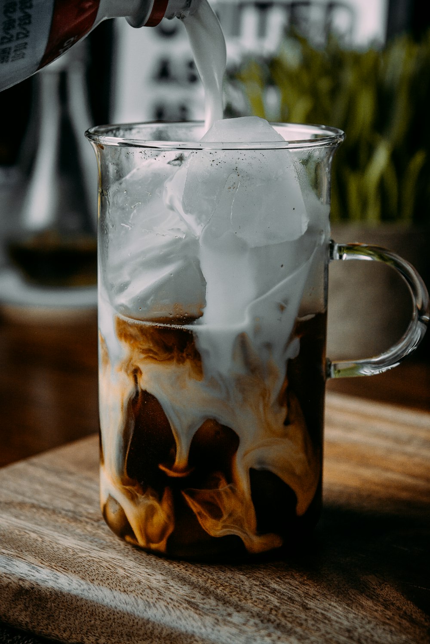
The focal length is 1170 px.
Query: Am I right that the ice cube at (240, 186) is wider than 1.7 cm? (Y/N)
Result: Y
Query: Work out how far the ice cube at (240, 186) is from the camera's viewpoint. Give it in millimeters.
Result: About 363 mm.
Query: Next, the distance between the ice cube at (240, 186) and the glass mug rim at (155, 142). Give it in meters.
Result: About 0.031 m.
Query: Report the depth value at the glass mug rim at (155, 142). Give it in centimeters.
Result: Maybe 36.8 cm.
